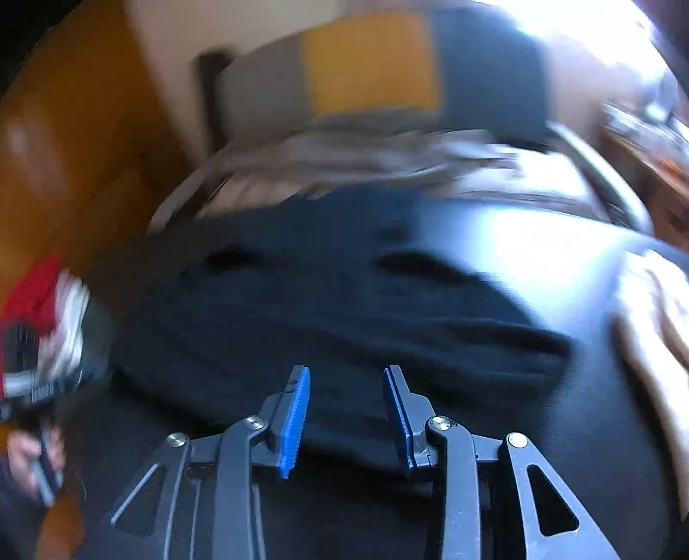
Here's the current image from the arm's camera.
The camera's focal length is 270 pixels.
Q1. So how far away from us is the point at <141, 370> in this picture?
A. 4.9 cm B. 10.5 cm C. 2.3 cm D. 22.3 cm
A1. D. 22.3 cm

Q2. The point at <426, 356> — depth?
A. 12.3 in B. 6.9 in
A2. B. 6.9 in

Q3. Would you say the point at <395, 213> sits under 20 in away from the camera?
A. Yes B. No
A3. A. Yes

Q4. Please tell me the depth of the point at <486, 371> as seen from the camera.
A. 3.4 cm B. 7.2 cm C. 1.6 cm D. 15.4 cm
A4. D. 15.4 cm

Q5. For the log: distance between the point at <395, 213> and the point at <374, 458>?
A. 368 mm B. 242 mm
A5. B. 242 mm

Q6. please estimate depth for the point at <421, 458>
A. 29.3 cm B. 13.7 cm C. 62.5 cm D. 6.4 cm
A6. D. 6.4 cm

